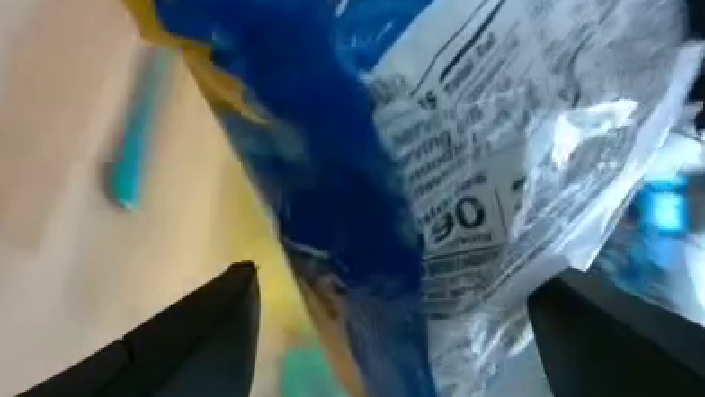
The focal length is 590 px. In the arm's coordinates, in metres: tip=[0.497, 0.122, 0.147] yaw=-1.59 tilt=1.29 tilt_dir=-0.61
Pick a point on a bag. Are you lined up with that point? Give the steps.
Bag: pixel (446, 126)
Where the gripper would land, going straight down: (409, 292)
Error right in the image ≈ -0.033 m, ignoring height (the point only appears right of the landing spot because of the viewpoint)
Error up in the image ≈ 0.007 m
Image right, in the arm's axes = (cos(yaw), sin(yaw)) = (cos(-1.59), sin(-1.59)) = (-0.019, -1.000)
Image up, in the arm's axes = (-sin(yaw), cos(yaw)) = (1.000, -0.019)
Move = error right · image right + error up · image up = -0.033 · (-0.019, -1.000) + 0.007 · (1.000, -0.019) = (0.008, 0.033) m
Goal = tip + move = (0.497, 0.122) + (0.008, 0.033) = (0.505, 0.155) m
Length of the move = √(0.008² + 0.033²) = 0.034 m
Lined up (within 0.02 m)? 0.034 ≥ 0.02, so no
